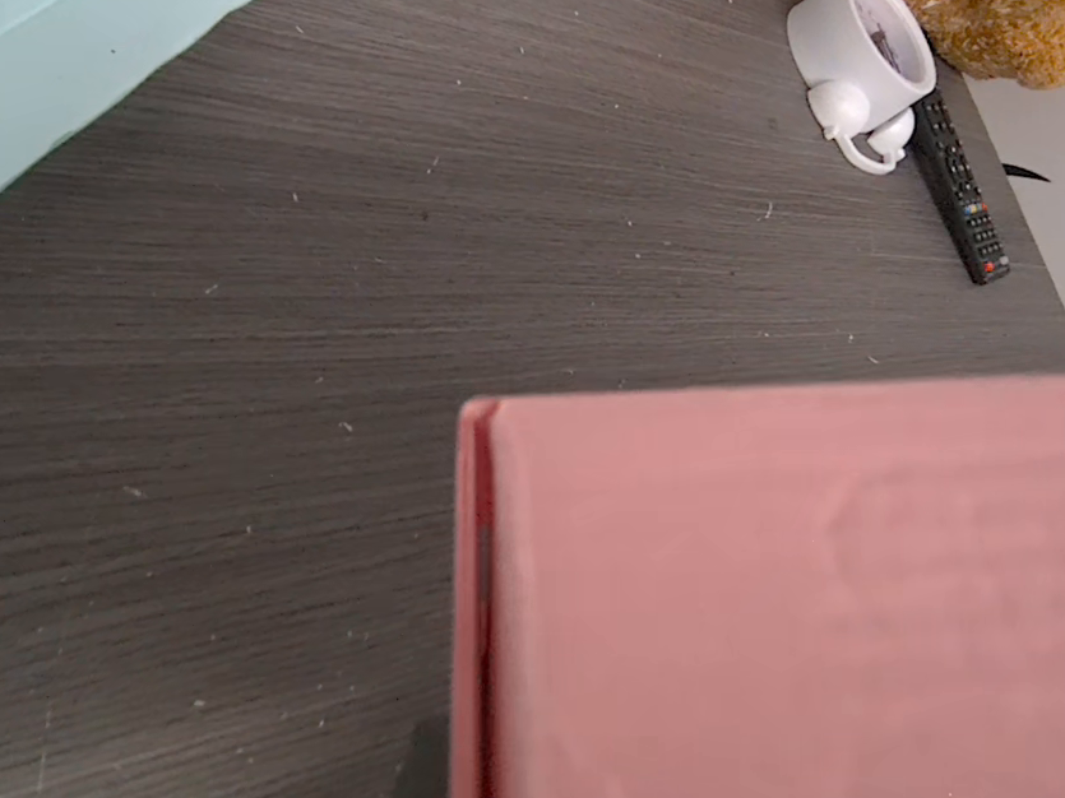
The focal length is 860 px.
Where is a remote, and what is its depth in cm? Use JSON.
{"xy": [934, 129], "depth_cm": 56.6}
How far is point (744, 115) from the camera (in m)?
0.464
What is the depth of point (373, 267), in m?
0.280
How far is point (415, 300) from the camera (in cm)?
28.5
